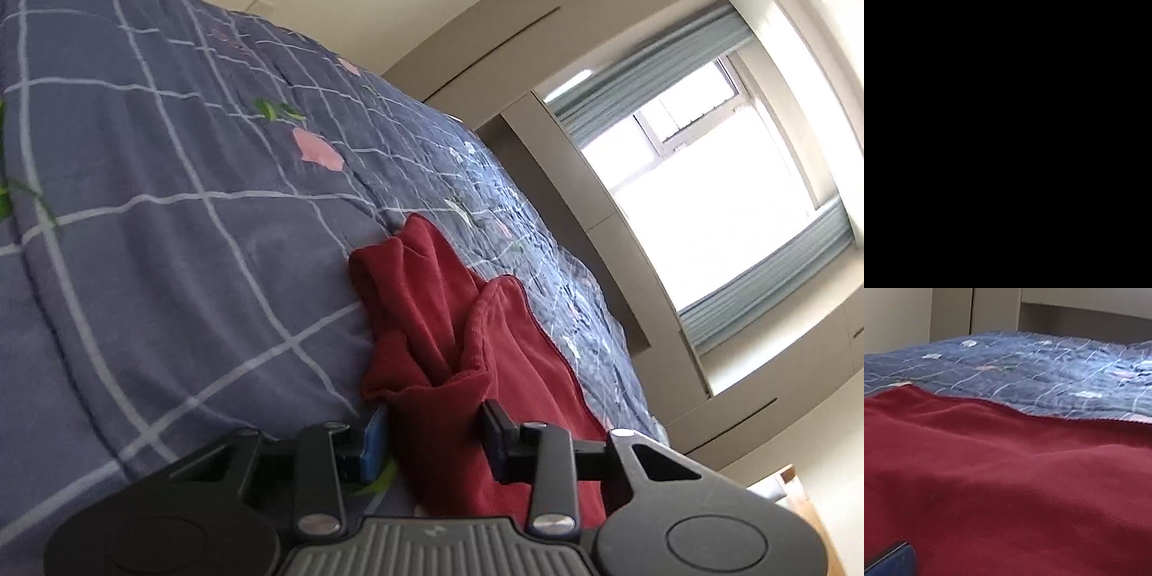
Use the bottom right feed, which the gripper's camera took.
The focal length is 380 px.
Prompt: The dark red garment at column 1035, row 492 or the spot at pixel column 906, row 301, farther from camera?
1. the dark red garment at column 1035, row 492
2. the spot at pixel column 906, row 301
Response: 2

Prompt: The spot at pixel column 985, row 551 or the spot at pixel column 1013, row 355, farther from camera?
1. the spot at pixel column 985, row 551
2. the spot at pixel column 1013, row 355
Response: 2

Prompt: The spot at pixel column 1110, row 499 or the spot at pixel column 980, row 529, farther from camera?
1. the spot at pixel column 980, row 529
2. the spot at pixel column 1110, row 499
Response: 2

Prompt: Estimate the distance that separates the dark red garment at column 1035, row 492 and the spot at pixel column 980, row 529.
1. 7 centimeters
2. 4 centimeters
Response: 2

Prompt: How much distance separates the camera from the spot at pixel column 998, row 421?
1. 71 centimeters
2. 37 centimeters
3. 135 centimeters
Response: 2

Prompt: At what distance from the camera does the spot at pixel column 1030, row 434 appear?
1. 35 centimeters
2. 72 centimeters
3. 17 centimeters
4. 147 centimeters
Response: 1

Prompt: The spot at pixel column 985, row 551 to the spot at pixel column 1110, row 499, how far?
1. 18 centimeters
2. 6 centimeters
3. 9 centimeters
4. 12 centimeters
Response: 3

